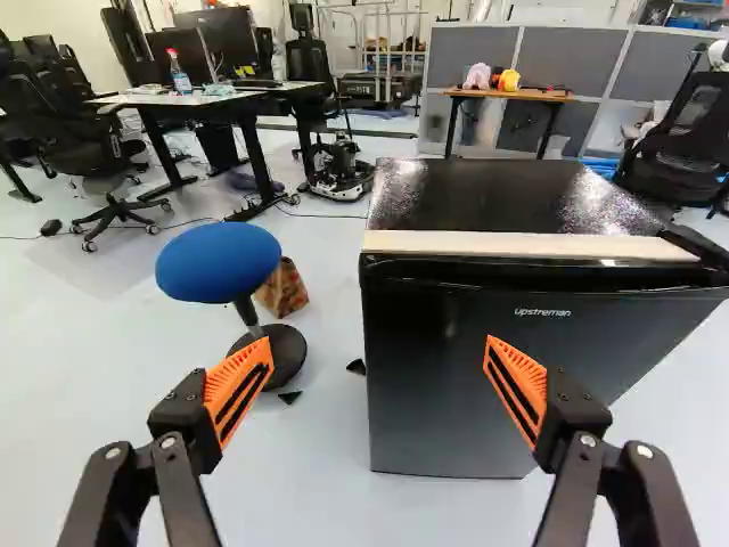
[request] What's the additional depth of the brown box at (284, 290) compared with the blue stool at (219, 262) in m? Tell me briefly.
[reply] Around 0.568 metres deeper.
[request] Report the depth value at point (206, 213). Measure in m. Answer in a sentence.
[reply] It's 2.215 metres away.
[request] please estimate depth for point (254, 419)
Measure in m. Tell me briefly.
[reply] Roughly 0.954 metres.
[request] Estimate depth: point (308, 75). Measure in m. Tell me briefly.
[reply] Depth: 2.080 metres.
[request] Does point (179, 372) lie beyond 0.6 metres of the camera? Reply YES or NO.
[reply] YES
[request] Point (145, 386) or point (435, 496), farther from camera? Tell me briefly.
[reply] Point (145, 386), I'd say.
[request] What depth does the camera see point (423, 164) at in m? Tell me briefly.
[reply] 0.579 metres or so.
